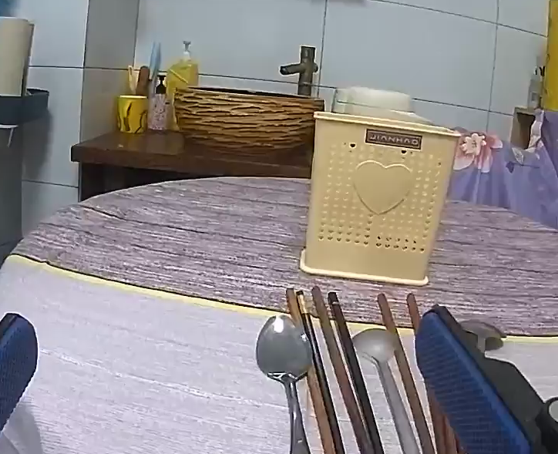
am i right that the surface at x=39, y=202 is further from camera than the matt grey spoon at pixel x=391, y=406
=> Yep
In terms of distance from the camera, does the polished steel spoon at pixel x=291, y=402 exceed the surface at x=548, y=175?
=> Nope
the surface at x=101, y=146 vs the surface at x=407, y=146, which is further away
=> surface at x=101, y=146
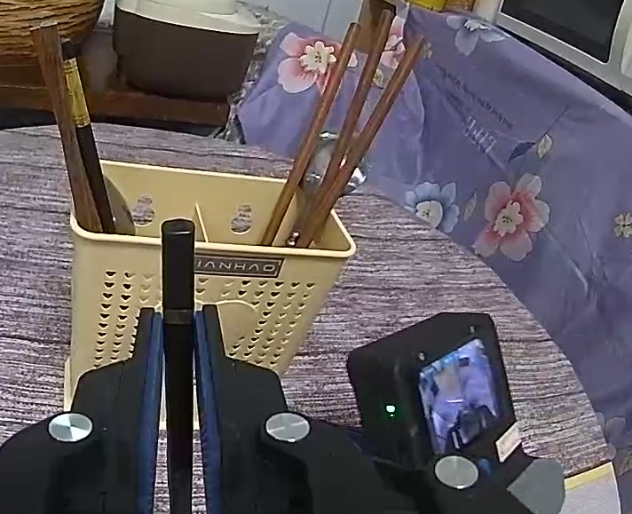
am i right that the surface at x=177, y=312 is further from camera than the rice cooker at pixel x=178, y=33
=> Nope
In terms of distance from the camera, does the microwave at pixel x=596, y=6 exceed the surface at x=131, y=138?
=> Yep
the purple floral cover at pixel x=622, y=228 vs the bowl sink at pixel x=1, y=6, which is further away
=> purple floral cover
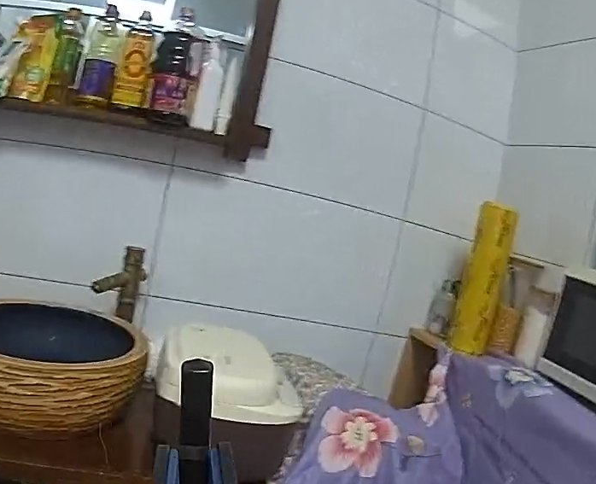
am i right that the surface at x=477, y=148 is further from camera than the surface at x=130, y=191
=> Yep
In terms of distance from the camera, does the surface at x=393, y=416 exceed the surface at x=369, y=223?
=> Nope
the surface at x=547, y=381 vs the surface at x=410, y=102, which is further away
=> surface at x=410, y=102
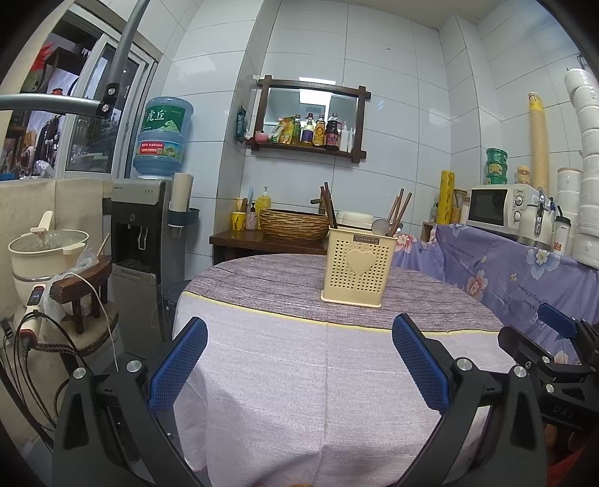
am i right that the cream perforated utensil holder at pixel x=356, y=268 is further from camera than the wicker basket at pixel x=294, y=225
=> Nope
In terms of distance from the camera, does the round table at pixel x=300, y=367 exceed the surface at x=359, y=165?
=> Nope
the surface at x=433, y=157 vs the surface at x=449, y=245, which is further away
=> surface at x=433, y=157
